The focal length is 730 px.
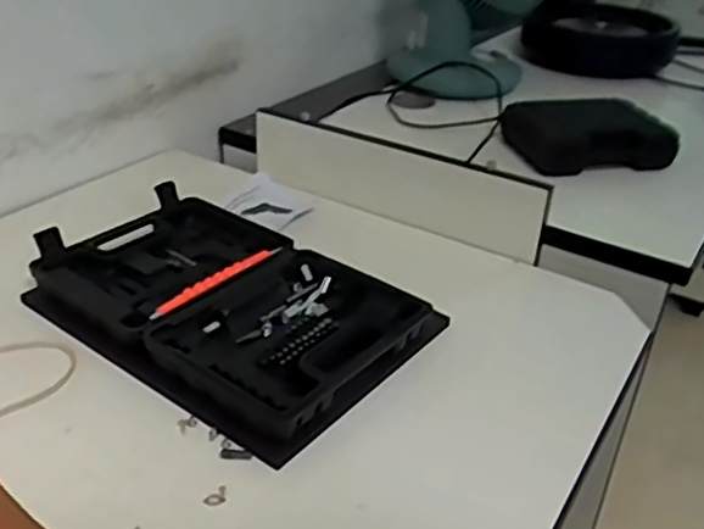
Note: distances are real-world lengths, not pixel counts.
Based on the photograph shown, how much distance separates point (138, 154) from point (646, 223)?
0.849m

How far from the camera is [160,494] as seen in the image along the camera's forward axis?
0.518 metres

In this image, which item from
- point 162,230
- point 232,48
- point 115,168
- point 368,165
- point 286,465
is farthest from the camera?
point 232,48

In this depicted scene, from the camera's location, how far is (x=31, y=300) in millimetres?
705

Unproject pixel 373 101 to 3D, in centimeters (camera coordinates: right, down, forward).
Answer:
(3.5, -26.9, 121.4)

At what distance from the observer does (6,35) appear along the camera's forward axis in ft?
2.922

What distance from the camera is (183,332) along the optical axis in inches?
24.88

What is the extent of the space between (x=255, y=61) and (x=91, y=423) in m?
0.730

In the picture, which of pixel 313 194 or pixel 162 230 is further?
pixel 313 194

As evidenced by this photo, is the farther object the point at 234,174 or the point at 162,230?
the point at 234,174

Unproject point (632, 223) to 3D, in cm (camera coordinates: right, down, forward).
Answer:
(47.8, -6.9, 124.8)

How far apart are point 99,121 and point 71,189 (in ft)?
0.311

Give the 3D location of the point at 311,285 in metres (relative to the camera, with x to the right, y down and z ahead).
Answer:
(-0.040, 0.021, 0.723)

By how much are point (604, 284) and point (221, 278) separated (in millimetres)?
439

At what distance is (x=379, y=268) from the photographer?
3.136 ft

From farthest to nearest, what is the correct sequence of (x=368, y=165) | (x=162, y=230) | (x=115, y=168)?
(x=115, y=168)
(x=368, y=165)
(x=162, y=230)

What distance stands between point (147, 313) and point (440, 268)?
0.379 meters

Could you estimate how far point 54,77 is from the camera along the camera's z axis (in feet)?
3.042

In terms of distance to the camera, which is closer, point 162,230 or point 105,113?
point 162,230

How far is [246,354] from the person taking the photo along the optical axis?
634 millimetres

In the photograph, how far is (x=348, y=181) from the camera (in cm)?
91.2

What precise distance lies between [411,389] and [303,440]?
8.39 inches

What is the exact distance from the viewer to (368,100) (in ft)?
3.968
